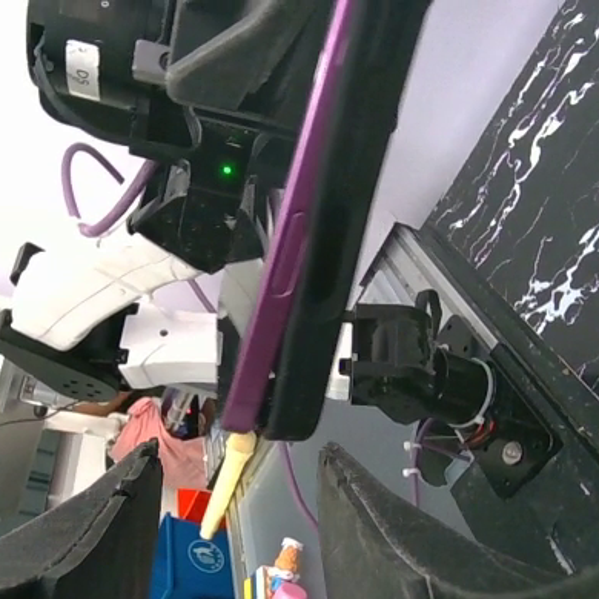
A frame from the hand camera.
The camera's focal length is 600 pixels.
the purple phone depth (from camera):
11.6 cm
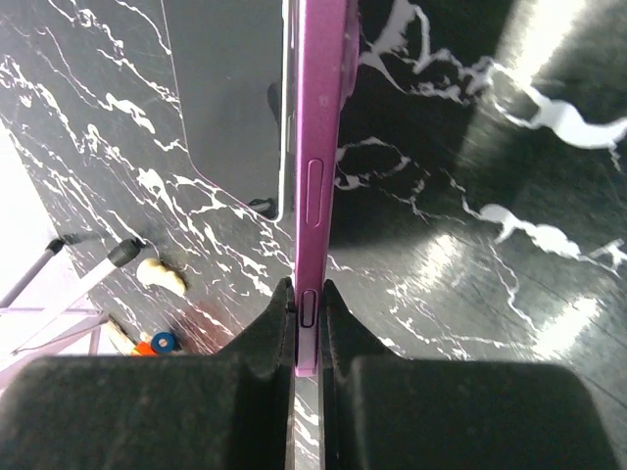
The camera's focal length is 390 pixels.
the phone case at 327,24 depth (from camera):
5.9 cm
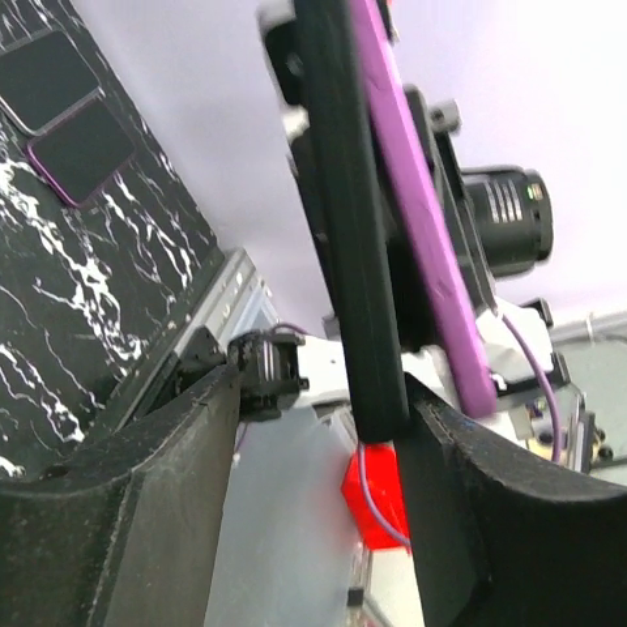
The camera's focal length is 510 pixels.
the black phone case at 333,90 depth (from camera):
10.0 cm
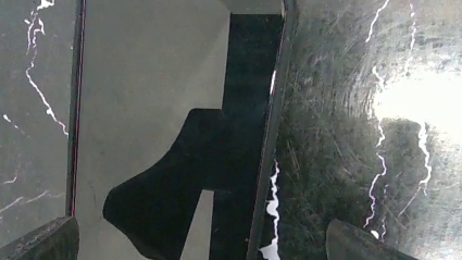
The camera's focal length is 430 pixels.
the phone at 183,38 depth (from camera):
14.2 cm
